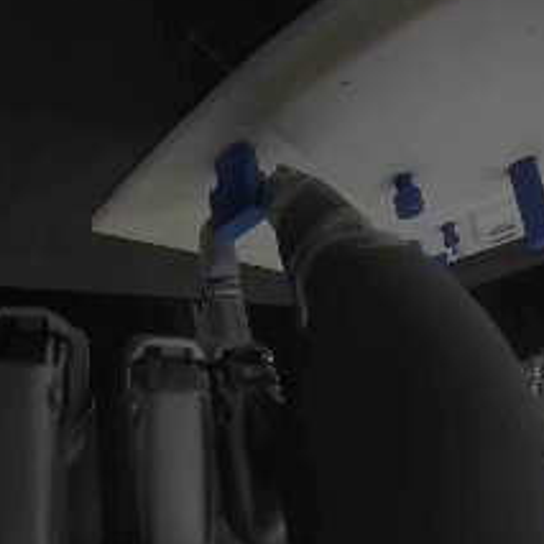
1. Could you check if the point at x=197, y=174 is closer to the camera than 0.09 metres?
No
2. Need depth of the point at x=394, y=19 from the camera. Round it.
~0.08 metres
3. Measure how far the small blue plastic peg at x=233, y=177 and the point at x=394, y=19 are from each other. Round it.
~0.07 metres
4. Work out how far the point at x=450, y=29 is from the camera's viewpoint. Round it.
~0.08 metres
5. I'd like to know the distance between the point at x=409, y=16 and the point at x=54, y=200. Round it.
~0.16 metres
6. What margin of depth does the point at x=90, y=185 have over the point at x=54, y=131? Round it.
~0.03 metres
